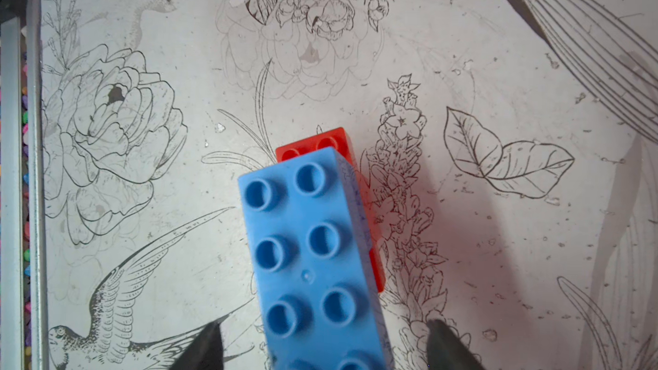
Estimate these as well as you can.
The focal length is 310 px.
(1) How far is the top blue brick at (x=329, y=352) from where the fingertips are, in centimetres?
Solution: That's about 1.3cm.
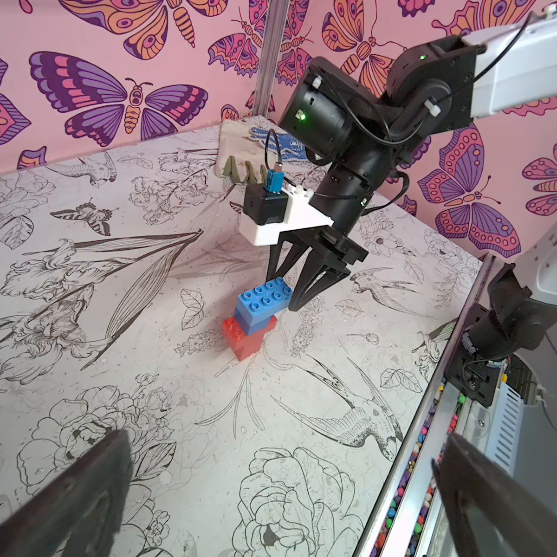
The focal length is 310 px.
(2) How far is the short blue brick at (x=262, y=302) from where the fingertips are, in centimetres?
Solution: That's about 26.3cm.
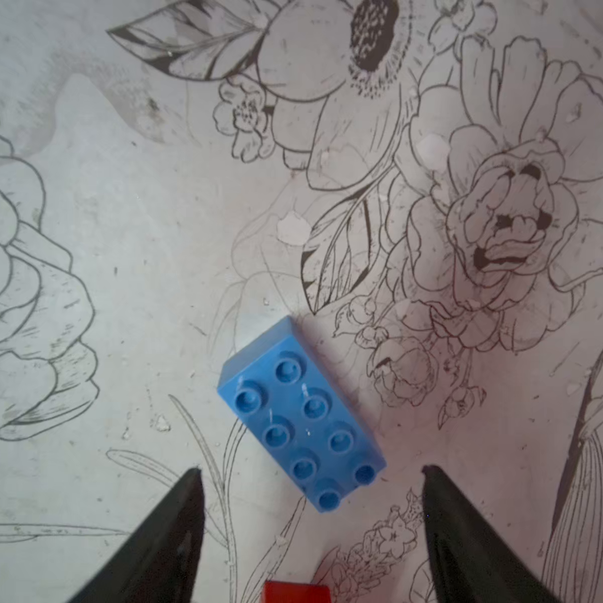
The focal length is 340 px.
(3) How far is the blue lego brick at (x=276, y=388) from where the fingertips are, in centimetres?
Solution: That's about 3.2cm.
